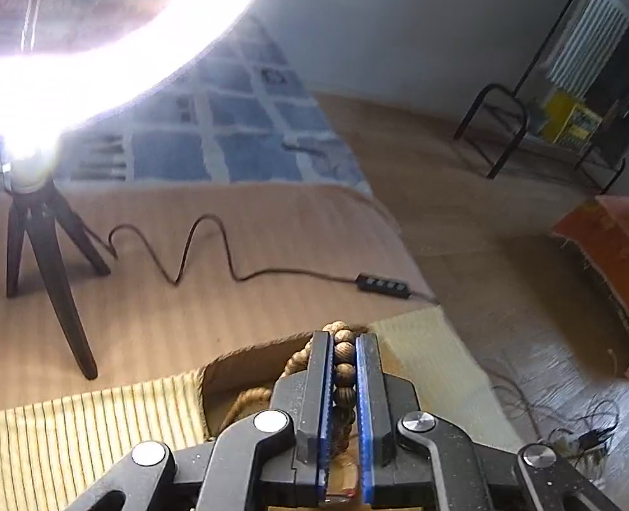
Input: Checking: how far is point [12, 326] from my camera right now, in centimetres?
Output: Relative to the camera, point [12, 326] sits at a depth of 28.9 centimetres.
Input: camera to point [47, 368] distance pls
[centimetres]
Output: Point [47, 368] has a depth from the camera of 28.2 centimetres.
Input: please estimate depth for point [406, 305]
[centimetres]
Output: In camera coordinates, point [406, 305] has a depth of 47.3 centimetres.
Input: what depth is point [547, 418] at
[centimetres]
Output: From the lens, point [547, 418] is about 83.6 centimetres away.
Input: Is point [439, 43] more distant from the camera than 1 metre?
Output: Yes
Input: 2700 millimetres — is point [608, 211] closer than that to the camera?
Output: Yes
